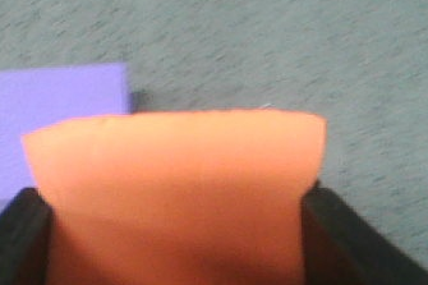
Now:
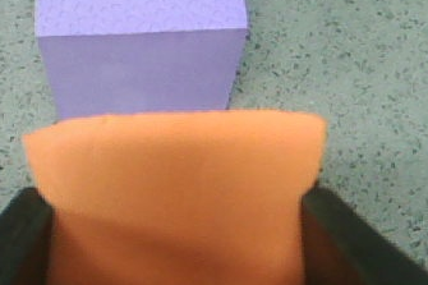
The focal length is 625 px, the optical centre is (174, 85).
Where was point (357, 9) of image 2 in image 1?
hidden
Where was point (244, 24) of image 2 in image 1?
hidden
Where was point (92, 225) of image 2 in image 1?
moved
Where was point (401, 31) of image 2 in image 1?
hidden
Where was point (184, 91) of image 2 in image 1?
hidden
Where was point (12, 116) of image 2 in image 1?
out of view
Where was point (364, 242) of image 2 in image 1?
on the gripper
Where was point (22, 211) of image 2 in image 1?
on the gripper
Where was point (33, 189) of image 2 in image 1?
on the gripper
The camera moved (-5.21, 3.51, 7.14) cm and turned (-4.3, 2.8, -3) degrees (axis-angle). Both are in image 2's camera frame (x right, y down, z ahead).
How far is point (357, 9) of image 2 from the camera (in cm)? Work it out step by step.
Match in image 1: hidden, so can't triangulate
Depth ≈ 25.4 cm
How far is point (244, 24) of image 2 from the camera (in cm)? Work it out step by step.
Match in image 1: hidden, so can't triangulate
Depth ≈ 17.7 cm
